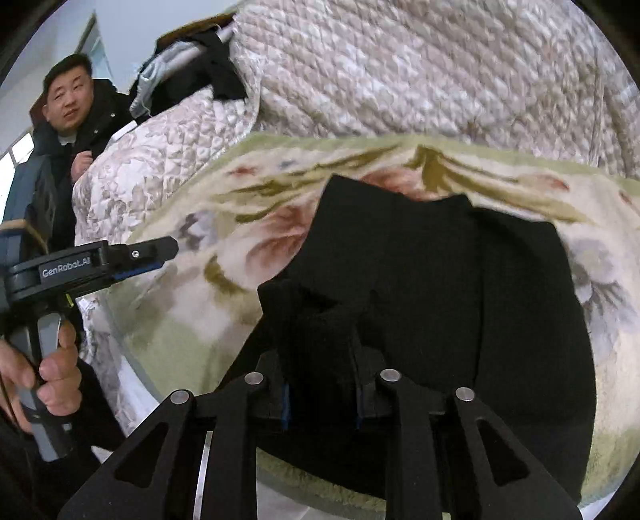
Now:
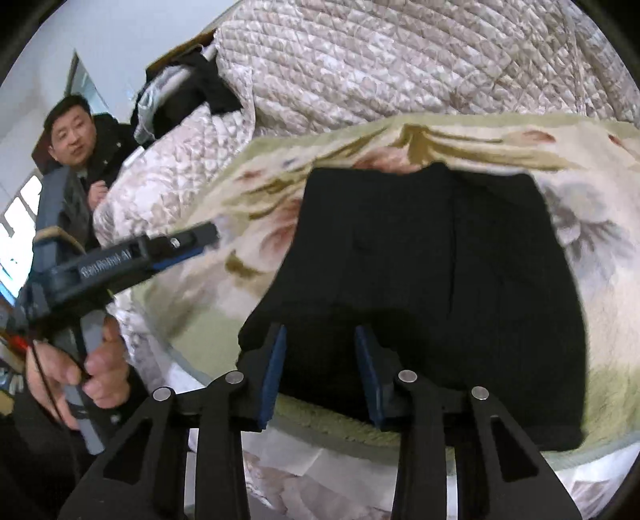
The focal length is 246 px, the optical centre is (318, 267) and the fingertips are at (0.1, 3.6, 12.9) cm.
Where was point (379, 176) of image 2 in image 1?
[399, 198]
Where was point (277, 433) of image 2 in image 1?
[262, 487]
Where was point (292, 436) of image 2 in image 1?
[277, 492]
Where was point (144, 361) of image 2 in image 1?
[104, 364]
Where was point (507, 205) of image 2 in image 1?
[532, 254]
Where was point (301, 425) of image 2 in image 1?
[288, 484]
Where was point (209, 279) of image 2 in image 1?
[183, 286]
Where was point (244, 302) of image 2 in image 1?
[221, 323]
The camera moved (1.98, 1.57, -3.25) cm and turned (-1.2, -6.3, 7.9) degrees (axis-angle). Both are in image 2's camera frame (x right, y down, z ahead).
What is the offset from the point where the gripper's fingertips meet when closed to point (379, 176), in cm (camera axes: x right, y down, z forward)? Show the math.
Same point in image 1: (399, 198)
Lens distortion: small
Corrected for the turn = (399, 198) rotated by (1.2, 6.3, -7.9) degrees = (419, 176)
Parallax in x = 419 - 379 = 40 px
Pixels from centre = 419 - 318 = 101 px
Depth = (focal length * move right - pixels from centre * move ahead) / parallax = (246 * 1.98 - 101 * (-3.25)) / 40 = (487.08 - (-328.25)) / 40 = 815.33 / 40 = 20.4 cm
Right of the camera ≈ 5.5 cm
Down from the camera ≈ -8.2 cm
Offset = (right, down, depth) - fingertips = (5.5, -8.2, 20.4) - (0.1, 3.6, 12.9) = (5.4, -11.8, 7.5) cm
Would the fingertips close on that exact spot? no
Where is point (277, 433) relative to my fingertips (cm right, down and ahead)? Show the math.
Same point in image 1: (262, 487)
Lens distortion: too large to triangulate
Estimated depth ≈ 12.7 cm
Right of the camera ≈ -2.5 cm
Down from the camera ≈ 10.4 cm
Offset = (right, down, depth) - fingertips = (-2.5, 10.4, 12.7) - (0.1, 3.6, 12.9) = (-2.6, 6.8, -0.2) cm
Would the fingertips close on that exact spot? no
